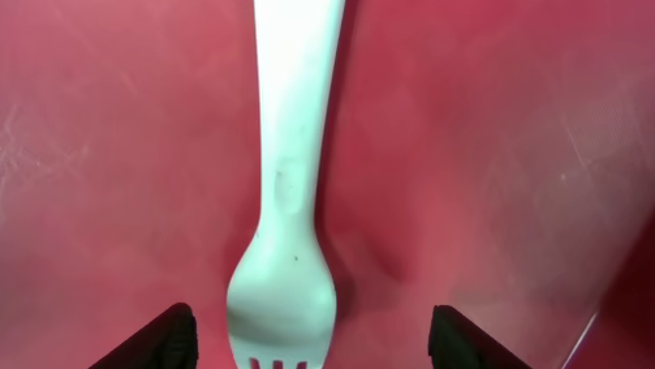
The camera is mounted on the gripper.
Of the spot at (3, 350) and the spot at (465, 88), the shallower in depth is the spot at (465, 88).
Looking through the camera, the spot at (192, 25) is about 8.5 centimetres away.
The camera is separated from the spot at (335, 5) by 7.7 centimetres.
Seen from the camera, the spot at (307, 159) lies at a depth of 8.9 centimetres.
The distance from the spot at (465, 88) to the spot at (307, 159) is 3.7 centimetres.
